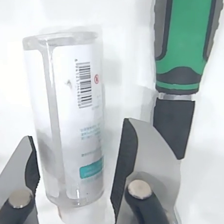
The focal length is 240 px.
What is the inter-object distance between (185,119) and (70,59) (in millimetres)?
73

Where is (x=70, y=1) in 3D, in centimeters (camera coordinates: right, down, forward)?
(-2.4, -6.2, 13.6)

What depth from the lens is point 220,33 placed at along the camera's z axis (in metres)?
0.131

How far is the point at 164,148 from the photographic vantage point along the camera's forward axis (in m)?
0.103

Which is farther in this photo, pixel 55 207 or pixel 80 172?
pixel 55 207

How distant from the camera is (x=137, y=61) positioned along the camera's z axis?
14.1 centimetres

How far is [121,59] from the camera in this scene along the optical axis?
14.2 centimetres

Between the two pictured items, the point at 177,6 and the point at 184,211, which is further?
the point at 184,211

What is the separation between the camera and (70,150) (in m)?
0.096

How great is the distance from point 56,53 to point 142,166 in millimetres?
54

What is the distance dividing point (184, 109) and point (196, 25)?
0.042m

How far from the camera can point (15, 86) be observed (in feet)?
0.521

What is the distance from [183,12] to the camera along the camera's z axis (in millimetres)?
108

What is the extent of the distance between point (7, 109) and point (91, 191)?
0.096 metres

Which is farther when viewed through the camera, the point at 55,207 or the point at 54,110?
the point at 55,207

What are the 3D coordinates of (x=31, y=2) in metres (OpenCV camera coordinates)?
(-0.048, -0.063, 0.140)

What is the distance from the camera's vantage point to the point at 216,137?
0.486 ft
